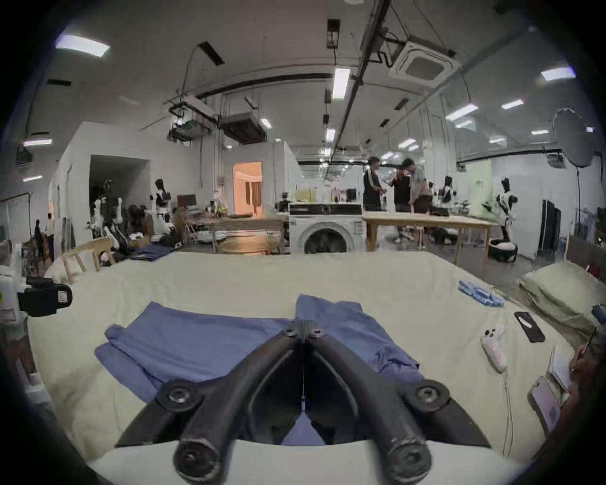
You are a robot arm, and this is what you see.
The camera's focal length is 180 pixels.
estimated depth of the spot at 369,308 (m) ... 0.5
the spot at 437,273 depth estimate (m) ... 0.6
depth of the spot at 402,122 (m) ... 5.7
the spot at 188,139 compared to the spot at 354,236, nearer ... spot at 354,236
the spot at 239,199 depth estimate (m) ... 6.5
